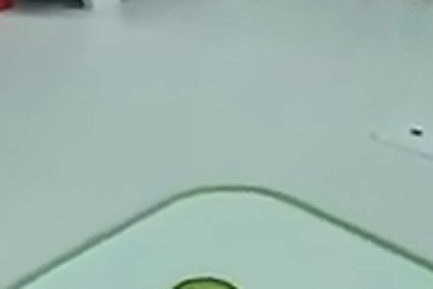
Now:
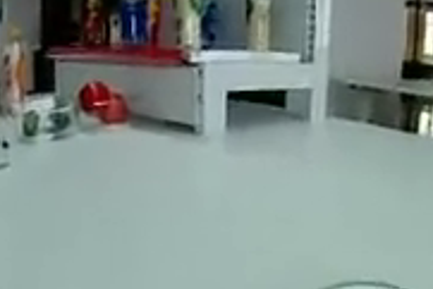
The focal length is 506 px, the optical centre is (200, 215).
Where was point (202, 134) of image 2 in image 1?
[92, 8]
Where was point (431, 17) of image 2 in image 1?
out of view
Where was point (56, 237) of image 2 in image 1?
out of view
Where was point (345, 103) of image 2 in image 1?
out of view
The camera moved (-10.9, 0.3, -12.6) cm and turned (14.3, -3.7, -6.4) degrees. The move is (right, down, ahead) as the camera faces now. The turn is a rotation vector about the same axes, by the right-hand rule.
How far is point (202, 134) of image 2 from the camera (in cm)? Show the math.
Same point in image 1: (92, 8)
Lens distortion: too large to triangulate
Depth by eye: about 100.6 cm
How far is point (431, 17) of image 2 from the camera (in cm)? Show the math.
Same point in image 1: out of view, so can't triangulate
Depth by eye: about 540.6 cm
